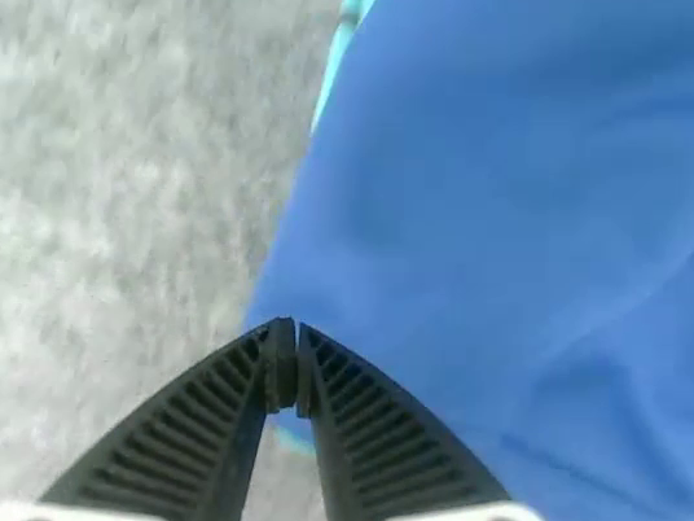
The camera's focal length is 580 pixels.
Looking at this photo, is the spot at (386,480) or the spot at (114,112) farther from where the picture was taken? The spot at (114,112)
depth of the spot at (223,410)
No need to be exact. 10 cm
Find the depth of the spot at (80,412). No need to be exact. 22 cm
